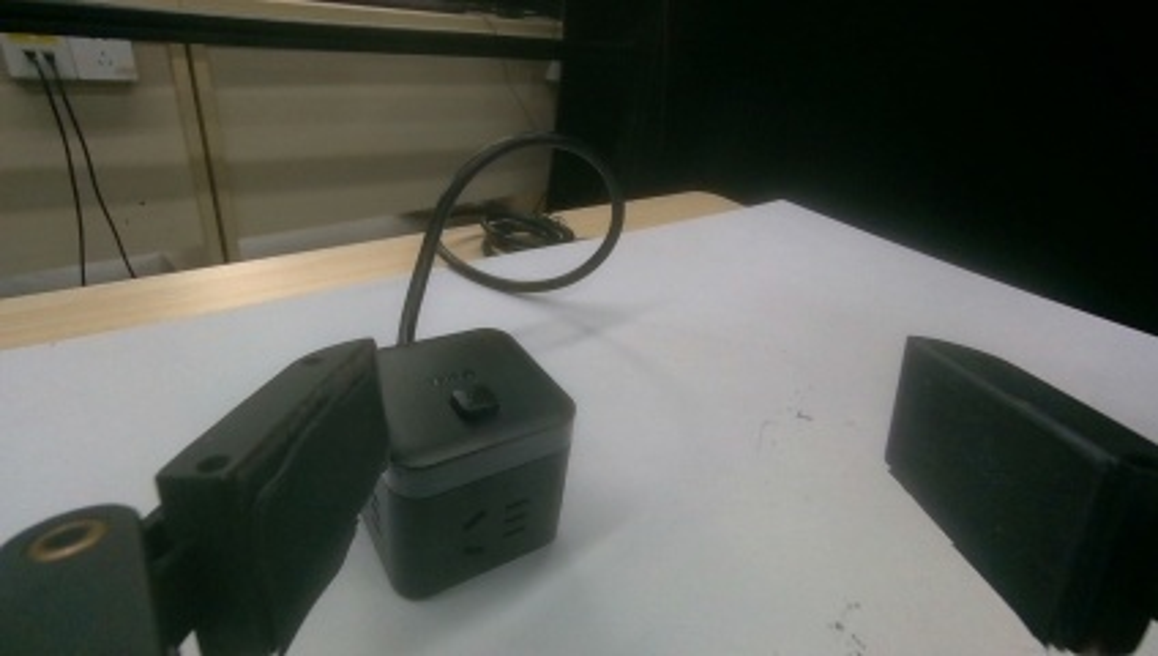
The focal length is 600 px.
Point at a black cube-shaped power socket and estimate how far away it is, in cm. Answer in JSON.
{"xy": [465, 507], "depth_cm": 17.2}
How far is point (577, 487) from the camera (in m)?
0.233
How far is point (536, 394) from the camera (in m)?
0.187
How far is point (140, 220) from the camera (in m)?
1.198
